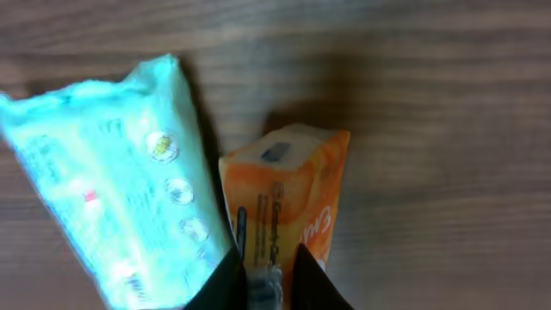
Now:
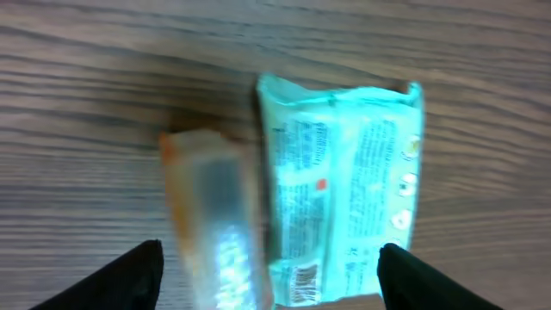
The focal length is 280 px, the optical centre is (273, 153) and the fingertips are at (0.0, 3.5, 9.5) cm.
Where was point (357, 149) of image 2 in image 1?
[97, 157]
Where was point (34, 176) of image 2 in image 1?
out of view
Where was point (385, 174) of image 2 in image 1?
[145, 181]
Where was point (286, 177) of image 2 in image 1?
[50, 192]
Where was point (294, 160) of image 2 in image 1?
[44, 175]
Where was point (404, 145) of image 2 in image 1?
[148, 145]
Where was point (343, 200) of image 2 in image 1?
[118, 212]
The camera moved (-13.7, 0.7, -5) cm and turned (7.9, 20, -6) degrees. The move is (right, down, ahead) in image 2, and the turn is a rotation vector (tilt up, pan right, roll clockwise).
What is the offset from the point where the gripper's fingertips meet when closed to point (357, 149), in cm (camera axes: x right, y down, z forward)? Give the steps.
Match in image 1: (97, 157)
Lens distortion: small
Without the rotation = (97, 157) rotated by (-7.9, -20, 6) degrees = (-92, 173)
Shift in x = -92 − 357 = -449 px
Pixels from centre = -92 − 273 = -365 px
Depth = (focal length × move right − pixels from centre × move ahead) ÷ shift = (280 × (-13.7) − (-365) × (-5)) ÷ (-449) = (-3836 − 1825) ÷ (-449) = -5661 ÷ (-449) = 12.6 cm
Right of the camera = (x − centre x) × depth ÷ focal length = (357 − 273) × 12.6 ÷ 280 = 3.8 cm
Down from the camera = (y − centre y) × depth ÷ focal length = (149 − 153) × 12.6 ÷ 280 = -0.2 cm
Offset = (right, down, depth) − fingertips = (3.8, -0.2, 12.6) − (0.0, 3.5, 9.5) = (3.8, -3.7, 3.1) cm
If I closed now, would that point be between the fingertips? no
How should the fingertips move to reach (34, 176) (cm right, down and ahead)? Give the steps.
Match in image 1: out of view, so can't triangulate
Estimated depth ≈ 12.4 cm
Right of the camera = (x − centre x) × depth ÷ focal length = (34 − 273) × 12.4 ÷ 280 = -10.6 cm
Down from the camera = (y − centre y) × depth ÷ focal length = (176 − 153) × 12.4 ÷ 280 = 1.0 cm
Offset = (right, down, depth) − fingertips = (-10.6, 1.0, 12.4) − (0.0, 3.5, 9.5) = (-10.6, -2.5, 2.9) cm
If I closed now, would that point be between the fingertips? no
